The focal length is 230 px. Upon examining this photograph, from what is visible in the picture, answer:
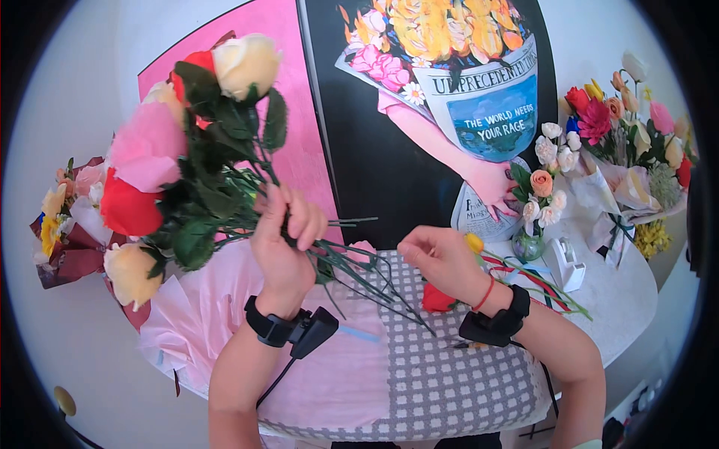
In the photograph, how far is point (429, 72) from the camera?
30.1 cm

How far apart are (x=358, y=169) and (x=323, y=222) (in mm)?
210

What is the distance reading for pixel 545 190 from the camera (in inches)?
10.78

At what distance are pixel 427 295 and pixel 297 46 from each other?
45.1cm

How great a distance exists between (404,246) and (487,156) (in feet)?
0.797

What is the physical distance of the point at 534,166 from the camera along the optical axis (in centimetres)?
32.3

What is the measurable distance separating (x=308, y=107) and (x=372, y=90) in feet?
0.364

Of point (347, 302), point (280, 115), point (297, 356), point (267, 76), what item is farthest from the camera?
point (347, 302)

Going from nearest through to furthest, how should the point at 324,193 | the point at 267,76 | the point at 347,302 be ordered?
the point at 267,76, the point at 347,302, the point at 324,193

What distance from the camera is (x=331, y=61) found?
312mm

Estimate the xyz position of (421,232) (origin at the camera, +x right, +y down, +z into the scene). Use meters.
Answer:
(0.077, 0.015, 0.258)

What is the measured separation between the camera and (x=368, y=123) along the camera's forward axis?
358 millimetres

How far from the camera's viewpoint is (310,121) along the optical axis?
364 millimetres

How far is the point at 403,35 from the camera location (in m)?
0.273

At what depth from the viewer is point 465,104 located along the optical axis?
316 millimetres

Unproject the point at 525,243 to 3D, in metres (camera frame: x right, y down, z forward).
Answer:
(0.338, 0.046, 0.364)

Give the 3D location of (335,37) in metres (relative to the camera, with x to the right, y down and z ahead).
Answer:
(-0.032, -0.298, 0.290)

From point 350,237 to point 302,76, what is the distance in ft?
1.053

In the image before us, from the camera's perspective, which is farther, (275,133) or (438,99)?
(438,99)

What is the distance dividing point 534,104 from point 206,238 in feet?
1.711

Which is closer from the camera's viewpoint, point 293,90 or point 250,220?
point 250,220

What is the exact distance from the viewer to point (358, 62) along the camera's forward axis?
308mm

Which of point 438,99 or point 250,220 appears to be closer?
point 250,220
